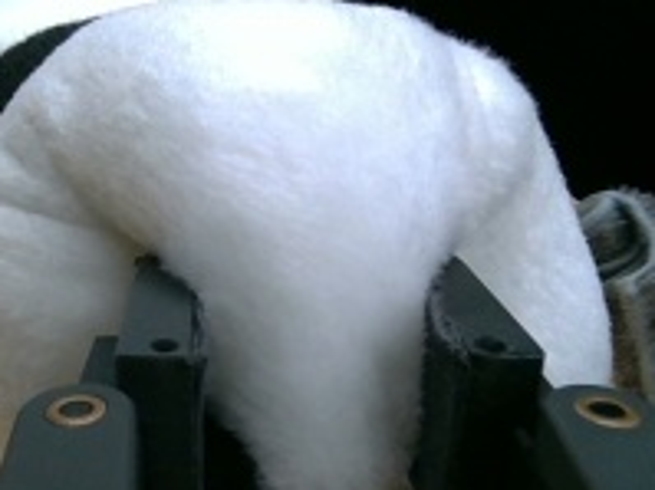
What's the z-distance of the surface at (116, 481) from the camera?
A: 6.0 cm
B: 8.9 cm
C: 4.0 cm
D: 13.4 cm
A
What's the z-distance of the surface at (113, 83) from the camera?
A: 9.4 cm
B: 13.6 cm
A
What's the z-distance of the surface at (337, 416) from the camera?
A: 5.5 cm
B: 15.9 cm
C: 3.2 cm
D: 9.3 cm
D
What's the z-distance of the surface at (538, 488) from the camera?
A: 7.8 cm
B: 4.1 cm
A
What's the z-distance of the surface at (51, 136) from the camera?
A: 9.7 cm
B: 19.9 cm
A
